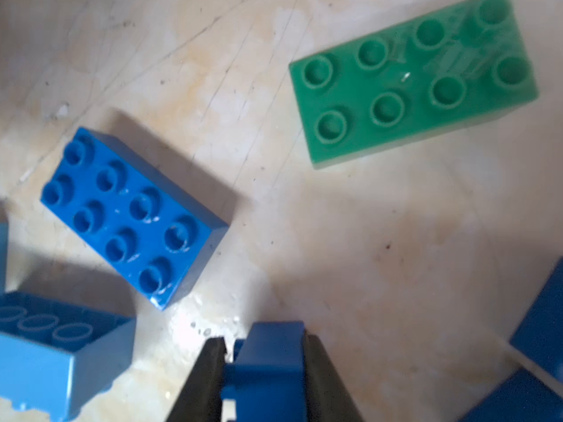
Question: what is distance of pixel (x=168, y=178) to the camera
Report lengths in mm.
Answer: 121 millimeters.

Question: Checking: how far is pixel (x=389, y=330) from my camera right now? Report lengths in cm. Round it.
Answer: 11 centimeters.

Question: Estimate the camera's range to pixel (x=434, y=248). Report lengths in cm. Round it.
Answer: 11 centimeters.

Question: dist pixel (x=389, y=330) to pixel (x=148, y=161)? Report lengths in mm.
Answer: 112 millimeters.

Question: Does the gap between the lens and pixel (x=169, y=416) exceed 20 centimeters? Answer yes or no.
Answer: No.

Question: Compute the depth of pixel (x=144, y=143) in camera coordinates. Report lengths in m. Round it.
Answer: 0.12 meters.

